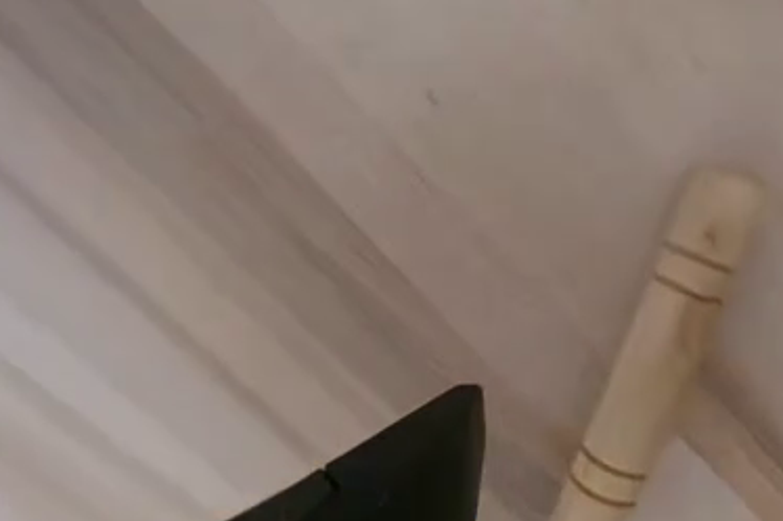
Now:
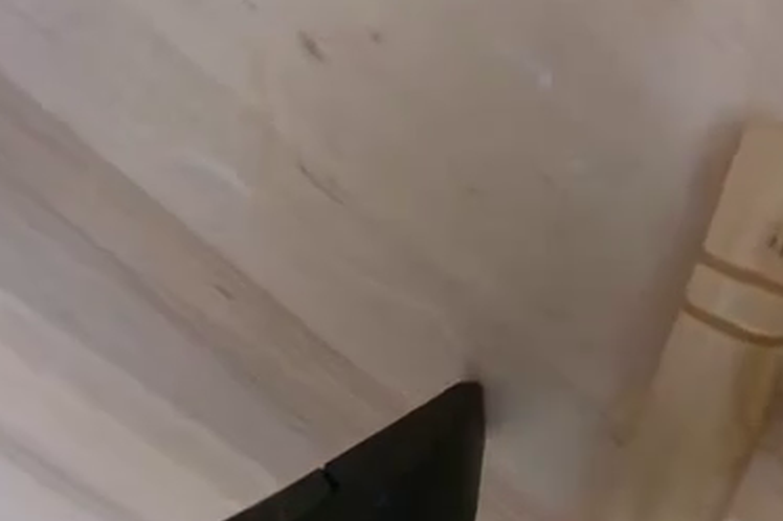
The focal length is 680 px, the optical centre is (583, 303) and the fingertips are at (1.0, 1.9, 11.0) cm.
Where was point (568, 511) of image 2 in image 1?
[563, 421]
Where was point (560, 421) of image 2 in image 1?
[560, 352]
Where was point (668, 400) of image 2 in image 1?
[639, 335]
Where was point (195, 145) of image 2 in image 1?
[355, 157]
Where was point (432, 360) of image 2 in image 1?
[484, 306]
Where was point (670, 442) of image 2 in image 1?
[638, 364]
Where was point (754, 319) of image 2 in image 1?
[696, 283]
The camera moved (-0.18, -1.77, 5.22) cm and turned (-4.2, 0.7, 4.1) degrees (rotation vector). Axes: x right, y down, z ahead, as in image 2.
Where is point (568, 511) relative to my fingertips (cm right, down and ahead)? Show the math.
Same point in image 1: (563, 421)
Lens distortion: small
Without the rotation = (563, 421) rotated by (4.2, -0.7, -4.1) degrees = (562, 372)
Shift in y = 372 − 511 = -139 px
Pixels from centre = 372 − 303 = 69 px
Depth = (focal length × move down − pixels from centre × move ahead) ÷ shift = (680 × (-1.77) − 69 × 5.22) ÷ (-139) = (-1203.6 − 360.18) ÷ (-139) = -1563.78 ÷ (-139) = 11.3 cm
Right of the camera = (x − centre x) × depth ÷ focal length = (568 − 583) × 11.3 ÷ 680 = -0.2 cm
Down from the camera = (y − centre y) × depth ÷ focal length = (511 − 303) × 11.3 ÷ 680 = 3.5 cm
Offset = (right, down, depth) − fingertips = (-0.2, 3.5, 11.3) − (1.0, 1.9, 11.0) = (-1.2, 1.6, 0.3) cm
Would closing now pinch that exact spot? maybe
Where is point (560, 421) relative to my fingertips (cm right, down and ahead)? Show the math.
Same point in image 1: (560, 352)
Lens distortion: small
Without the rotation = (560, 352) rotated by (4.2, -0.7, -4.1) degrees = (554, 304)
Shift in y = 304 − 421 = -117 px
Pixels from centre = 304 − 303 = 1 px
Depth = (focal length × move down − pixels from centre × move ahead) ÷ shift = (680 × (-1.77) − 1 × 5.22) ÷ (-117) = (-1203.6 − 5.22) ÷ (-117) = -1208.82 ÷ (-117) = 10.3 cm
Right of the camera = (x − centre x) × depth ÷ focal length = (560 − 583) × 10.3 ÷ 680 = -0.3 cm
Down from the camera = (y − centre y) × depth ÷ focal length = (421 − 303) × 10.3 ÷ 680 = 1.8 cm
Offset = (right, down, depth) − fingertips = (-0.3, 1.8, 10.3) − (1.0, 1.9, 11.0) = (-1.3, -0.1, -0.7) cm
Would closing now pinch that exact spot? yes
